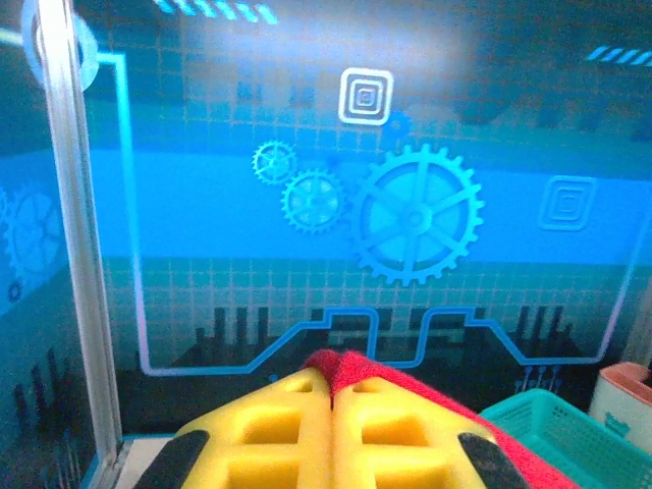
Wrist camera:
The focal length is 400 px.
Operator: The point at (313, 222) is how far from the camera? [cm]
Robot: 75.3 centimetres
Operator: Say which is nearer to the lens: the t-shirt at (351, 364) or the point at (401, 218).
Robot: The t-shirt at (351, 364)
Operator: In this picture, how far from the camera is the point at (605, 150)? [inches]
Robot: 31.2 inches
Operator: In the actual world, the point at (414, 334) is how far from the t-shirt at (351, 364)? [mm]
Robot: 821 millimetres
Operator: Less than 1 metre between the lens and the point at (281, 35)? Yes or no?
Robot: Yes
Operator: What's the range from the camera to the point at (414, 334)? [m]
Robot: 0.869 metres
